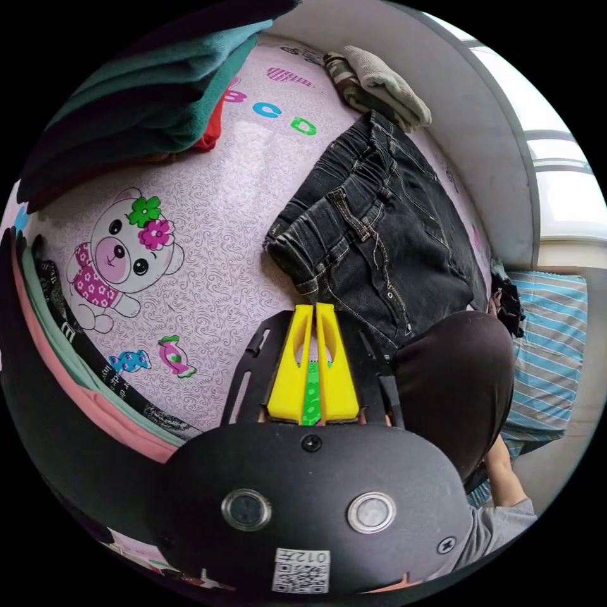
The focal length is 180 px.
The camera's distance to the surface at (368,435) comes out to 0.05 m.
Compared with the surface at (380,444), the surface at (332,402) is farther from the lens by 0.02 m.
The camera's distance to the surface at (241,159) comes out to 0.17 m.
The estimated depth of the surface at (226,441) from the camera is 0.04 m.
